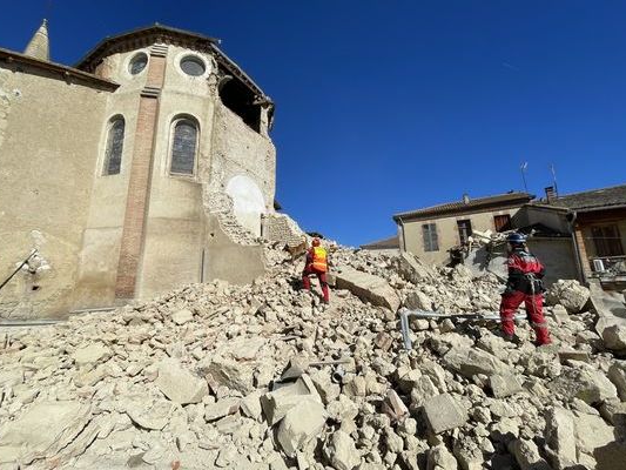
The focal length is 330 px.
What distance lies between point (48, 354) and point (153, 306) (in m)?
2.74

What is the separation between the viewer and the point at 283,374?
507 centimetres

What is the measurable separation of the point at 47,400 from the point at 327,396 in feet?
14.2

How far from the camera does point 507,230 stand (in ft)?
68.5

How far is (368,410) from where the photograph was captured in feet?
13.7

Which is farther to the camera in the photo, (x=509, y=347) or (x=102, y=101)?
(x=102, y=101)

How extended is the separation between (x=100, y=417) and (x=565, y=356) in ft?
21.1

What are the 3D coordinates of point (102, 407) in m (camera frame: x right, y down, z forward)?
(-3.11, 2.55, 4.79)

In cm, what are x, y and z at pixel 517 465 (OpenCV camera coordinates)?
(186, 211, 312)

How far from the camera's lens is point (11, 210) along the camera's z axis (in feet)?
31.5

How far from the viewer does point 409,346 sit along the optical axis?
5236 millimetres

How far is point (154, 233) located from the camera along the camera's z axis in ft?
34.8

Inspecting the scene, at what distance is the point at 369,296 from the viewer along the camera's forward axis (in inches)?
288

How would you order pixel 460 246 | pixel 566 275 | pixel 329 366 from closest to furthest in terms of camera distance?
pixel 329 366 < pixel 566 275 < pixel 460 246

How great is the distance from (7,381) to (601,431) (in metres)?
8.12

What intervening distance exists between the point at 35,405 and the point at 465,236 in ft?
72.5

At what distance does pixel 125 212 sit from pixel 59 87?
198 inches

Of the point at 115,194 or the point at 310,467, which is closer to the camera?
the point at 310,467

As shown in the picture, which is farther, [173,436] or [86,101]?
[86,101]

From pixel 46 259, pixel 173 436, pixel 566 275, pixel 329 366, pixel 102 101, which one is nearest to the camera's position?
pixel 173 436

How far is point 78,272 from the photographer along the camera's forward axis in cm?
1057

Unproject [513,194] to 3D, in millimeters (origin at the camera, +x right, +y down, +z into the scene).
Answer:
(12848, -2589, 21931)

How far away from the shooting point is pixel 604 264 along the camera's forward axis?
15.5 metres
